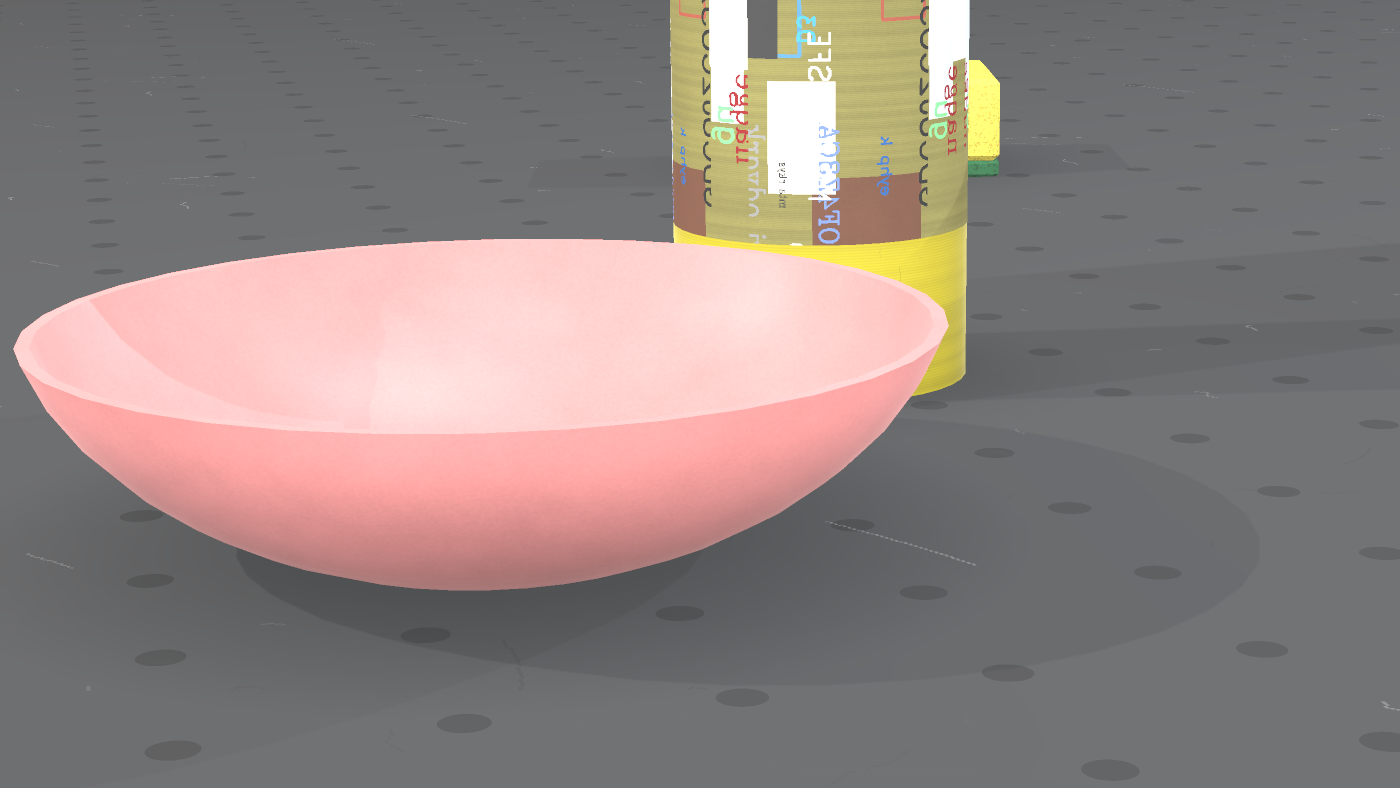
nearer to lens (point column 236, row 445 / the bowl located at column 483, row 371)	point column 236, row 445
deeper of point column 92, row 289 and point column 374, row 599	point column 92, row 289
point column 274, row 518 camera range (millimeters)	494
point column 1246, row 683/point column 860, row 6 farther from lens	point column 860, row 6
